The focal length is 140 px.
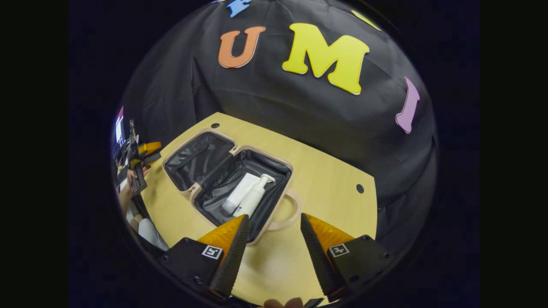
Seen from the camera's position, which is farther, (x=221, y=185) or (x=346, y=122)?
(x=346, y=122)

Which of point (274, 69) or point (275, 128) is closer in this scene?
point (274, 69)

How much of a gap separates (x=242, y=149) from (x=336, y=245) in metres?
0.457

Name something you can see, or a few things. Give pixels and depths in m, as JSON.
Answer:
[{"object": "white pump bottle", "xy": [253, 199], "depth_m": 0.388}, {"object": "beige suitcase", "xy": [192, 161], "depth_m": 0.455}, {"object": "yellow table", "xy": [325, 171], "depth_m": 0.551}]

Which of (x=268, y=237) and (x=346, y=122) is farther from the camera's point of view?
(x=346, y=122)

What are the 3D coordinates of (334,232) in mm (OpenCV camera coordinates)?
(57, 84, 99)

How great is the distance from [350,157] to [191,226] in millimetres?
767

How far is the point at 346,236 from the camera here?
88 millimetres

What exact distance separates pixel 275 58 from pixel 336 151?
0.602 meters

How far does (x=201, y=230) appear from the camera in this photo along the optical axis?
12.02 inches

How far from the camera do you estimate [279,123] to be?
27.54 inches

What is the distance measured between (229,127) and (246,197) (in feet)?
1.562

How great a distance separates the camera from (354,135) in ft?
1.758

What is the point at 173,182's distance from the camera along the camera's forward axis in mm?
363

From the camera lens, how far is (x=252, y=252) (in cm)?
28.8

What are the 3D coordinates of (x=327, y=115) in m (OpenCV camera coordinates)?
(0.234, -0.205, 0.548)

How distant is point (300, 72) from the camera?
0.468 m

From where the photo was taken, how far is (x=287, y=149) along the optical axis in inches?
24.78
